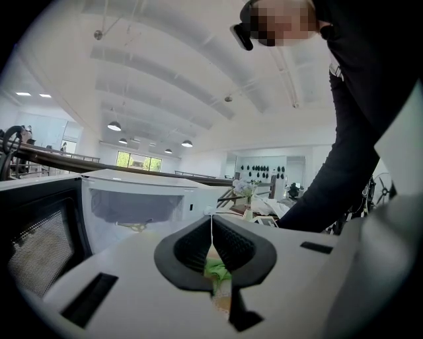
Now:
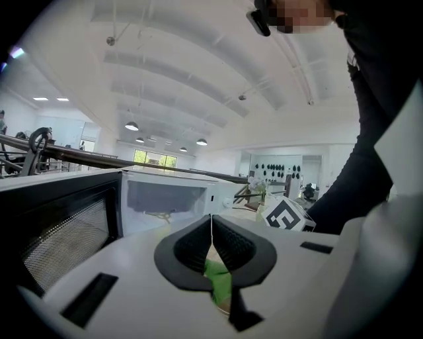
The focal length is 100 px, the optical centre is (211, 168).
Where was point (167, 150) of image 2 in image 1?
[151, 152]
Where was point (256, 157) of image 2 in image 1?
[242, 158]
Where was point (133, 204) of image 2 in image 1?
[103, 214]
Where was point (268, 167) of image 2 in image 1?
[253, 168]
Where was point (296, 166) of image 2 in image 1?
[280, 167]
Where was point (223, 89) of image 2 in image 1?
[209, 90]
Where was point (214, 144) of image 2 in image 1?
[199, 146]
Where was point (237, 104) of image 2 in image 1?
[223, 105]
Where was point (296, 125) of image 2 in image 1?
[281, 127]
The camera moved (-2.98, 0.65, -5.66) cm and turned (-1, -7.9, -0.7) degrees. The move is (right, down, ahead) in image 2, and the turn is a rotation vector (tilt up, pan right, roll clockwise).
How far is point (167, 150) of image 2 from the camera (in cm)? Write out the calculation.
In image 1: (151, 152)
Lens distortion: too large to triangulate
Depth ≈ 573.7 cm
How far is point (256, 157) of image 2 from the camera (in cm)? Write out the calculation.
In image 1: (242, 158)
Lens distortion: small
Corrected for the turn = (242, 158) rotated by (1, 7.9, 0.7) degrees = (258, 156)
Shift in x = 258 − 256 = 2 px, too small to triangulate
Depth ≈ 513.6 cm
